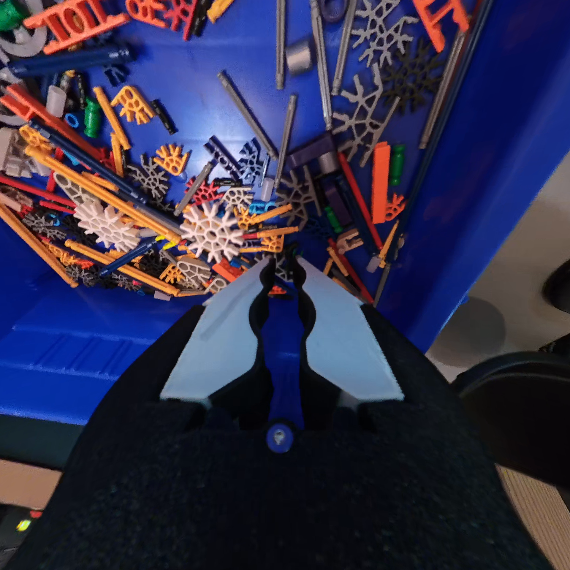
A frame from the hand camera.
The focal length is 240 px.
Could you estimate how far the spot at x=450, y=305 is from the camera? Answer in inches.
4.4 inches

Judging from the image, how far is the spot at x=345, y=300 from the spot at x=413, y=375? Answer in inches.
1.5 inches

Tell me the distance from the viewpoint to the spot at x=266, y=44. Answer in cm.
9.6 centimetres

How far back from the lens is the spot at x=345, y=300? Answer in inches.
3.8 inches

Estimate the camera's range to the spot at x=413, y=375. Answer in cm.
6.8 centimetres

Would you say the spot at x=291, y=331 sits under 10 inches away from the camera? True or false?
true

